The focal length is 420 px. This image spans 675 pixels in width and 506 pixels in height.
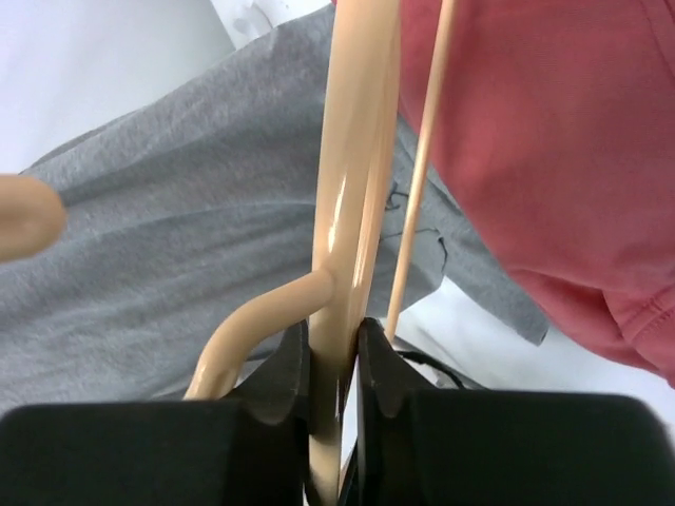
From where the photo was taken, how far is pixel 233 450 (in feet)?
0.133

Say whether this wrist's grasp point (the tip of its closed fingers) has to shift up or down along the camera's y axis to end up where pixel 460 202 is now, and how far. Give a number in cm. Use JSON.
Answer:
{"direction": "up", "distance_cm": 4.9}

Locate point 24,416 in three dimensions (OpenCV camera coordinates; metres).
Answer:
(-0.025, 0.013, 0.032)

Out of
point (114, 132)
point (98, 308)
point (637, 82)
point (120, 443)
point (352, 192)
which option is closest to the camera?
point (120, 443)

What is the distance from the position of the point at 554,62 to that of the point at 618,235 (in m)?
0.071

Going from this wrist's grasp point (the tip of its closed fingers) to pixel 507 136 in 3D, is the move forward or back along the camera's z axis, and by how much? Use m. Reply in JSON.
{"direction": "forward", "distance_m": 0.028}

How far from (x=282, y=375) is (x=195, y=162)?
27.2 centimetres

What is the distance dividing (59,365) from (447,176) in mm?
318

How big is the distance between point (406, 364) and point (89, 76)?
0.730 m

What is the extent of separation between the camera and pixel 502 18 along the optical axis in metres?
0.155

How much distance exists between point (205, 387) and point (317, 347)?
0.108 ft

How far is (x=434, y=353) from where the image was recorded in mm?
594

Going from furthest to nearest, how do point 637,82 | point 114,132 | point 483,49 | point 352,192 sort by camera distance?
1. point 114,132
2. point 483,49
3. point 637,82
4. point 352,192

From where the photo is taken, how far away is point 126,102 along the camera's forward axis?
0.646 metres

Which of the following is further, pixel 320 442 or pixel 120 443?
pixel 320 442

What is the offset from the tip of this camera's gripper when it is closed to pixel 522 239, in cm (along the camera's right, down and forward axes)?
(8.4, -3.0, 4.0)

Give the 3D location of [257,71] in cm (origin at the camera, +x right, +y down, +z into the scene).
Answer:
(-6.7, -14.3, 31.5)

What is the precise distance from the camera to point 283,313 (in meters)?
0.092

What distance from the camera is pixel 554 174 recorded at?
0.555ft

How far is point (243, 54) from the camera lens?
31.9 cm

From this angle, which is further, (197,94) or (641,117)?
(197,94)

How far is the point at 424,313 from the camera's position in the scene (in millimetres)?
541

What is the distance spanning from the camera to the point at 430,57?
18.2 cm

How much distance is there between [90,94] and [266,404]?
0.726m

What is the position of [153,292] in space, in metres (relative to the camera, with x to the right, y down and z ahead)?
(-0.156, 0.028, 0.335)

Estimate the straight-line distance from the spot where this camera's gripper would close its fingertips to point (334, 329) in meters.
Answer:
0.043

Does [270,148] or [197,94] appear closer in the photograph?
[197,94]
